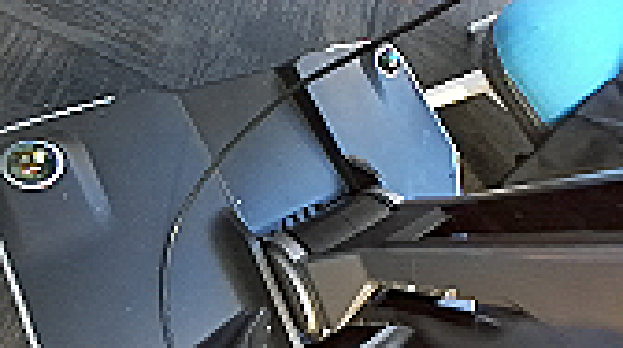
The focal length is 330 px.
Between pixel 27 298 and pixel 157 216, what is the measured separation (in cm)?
13.8

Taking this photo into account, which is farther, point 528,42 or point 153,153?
point 528,42

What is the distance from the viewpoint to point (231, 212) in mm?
410

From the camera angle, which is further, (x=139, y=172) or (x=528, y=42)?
(x=528, y=42)

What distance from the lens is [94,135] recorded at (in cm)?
38.0

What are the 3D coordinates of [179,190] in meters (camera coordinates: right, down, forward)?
(-0.151, 0.009, 0.395)

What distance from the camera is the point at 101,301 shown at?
34.3 centimetres

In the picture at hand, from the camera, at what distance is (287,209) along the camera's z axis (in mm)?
451

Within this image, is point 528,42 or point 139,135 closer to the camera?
point 139,135

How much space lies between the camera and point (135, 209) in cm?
37.6

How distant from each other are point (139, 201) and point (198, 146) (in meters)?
0.10

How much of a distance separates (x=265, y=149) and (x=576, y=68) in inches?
22.37

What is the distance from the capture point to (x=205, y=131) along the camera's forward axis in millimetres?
436

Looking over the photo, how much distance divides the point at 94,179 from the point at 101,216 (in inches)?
1.66

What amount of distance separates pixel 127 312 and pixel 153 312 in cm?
2.5

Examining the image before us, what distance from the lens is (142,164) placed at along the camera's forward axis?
38.9 centimetres

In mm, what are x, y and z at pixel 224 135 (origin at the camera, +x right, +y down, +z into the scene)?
(-108, -63, 435)

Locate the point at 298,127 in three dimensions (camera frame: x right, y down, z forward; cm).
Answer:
(-1.3, -8.3, 49.7)

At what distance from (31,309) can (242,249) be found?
211 millimetres

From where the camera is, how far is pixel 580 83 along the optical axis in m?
0.58

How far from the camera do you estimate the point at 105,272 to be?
1.155 feet
